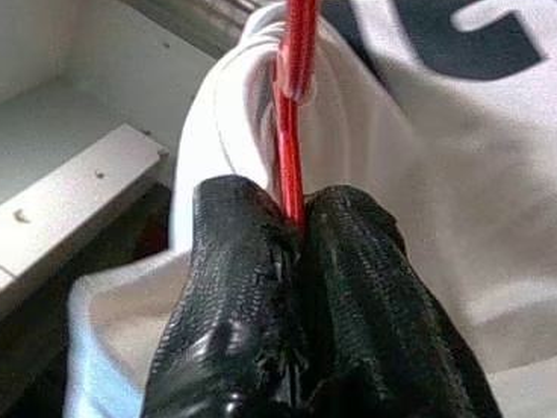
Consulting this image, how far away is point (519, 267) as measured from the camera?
0.170 metres

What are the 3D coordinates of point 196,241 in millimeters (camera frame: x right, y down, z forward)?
(-11, 4, 81)

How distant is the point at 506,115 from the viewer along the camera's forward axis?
190 mm

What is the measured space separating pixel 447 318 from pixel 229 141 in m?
0.062

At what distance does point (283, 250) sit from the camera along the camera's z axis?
7.5 centimetres

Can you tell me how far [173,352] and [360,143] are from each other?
4.27 inches

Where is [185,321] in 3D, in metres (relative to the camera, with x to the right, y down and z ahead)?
(-0.010, 0.012, 0.067)

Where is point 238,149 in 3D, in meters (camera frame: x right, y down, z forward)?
(-0.008, -0.012, 0.118)

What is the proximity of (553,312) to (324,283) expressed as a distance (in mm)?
104

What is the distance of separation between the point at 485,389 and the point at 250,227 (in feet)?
0.103

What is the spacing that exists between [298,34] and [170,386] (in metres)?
0.055

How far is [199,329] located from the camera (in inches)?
2.56

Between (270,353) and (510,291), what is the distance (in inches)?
4.70

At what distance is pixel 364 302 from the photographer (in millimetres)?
69

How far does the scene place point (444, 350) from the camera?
0.217 ft

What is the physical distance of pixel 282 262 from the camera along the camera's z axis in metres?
0.073

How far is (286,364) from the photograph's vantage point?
0.063m

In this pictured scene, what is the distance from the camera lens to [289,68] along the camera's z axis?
0.314 ft
